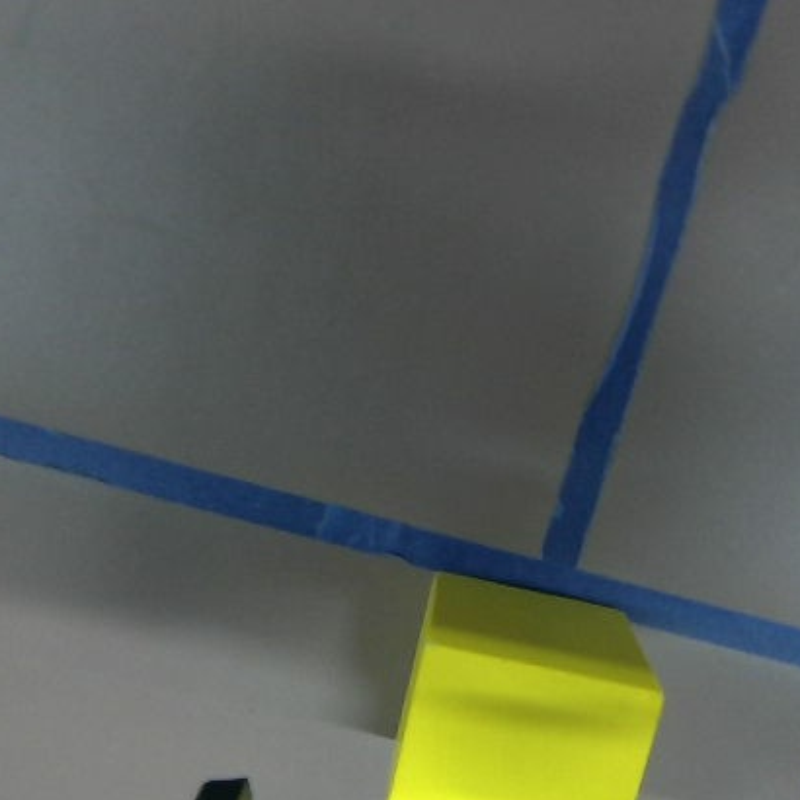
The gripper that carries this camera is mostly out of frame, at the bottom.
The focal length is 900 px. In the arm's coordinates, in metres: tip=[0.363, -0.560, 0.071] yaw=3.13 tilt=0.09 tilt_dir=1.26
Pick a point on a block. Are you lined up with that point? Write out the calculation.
Block: at (535, 699)
Going straight down, the gripper lands at: (516, 731)
Error right in the picture ~ 0.004 m
Error up in the picture ~ 0.007 m
Picture right, in the arm's axes = (cos(yaw), sin(yaw)) = (cos(3.13), sin(3.13)) = (-1.000, 0.012)
Picture up, in the arm's axes = (-sin(yaw), cos(yaw)) = (-0.012, -1.000)
Move = error right * picture right + error up * picture up = 0.004 * (-1.000, 0.012) + 0.007 * (-0.012, -1.000) = (-0.004, -0.007) m
New position = tip + move = (0.363, -0.560) + (-0.004, -0.007) = (0.359, -0.567) m
Distance to move = sqrt((-0.004)**2 + (-0.007)**2) = 0.008 m
Lined up (within 0.02 m)? 0.008 < 0.02, so yes
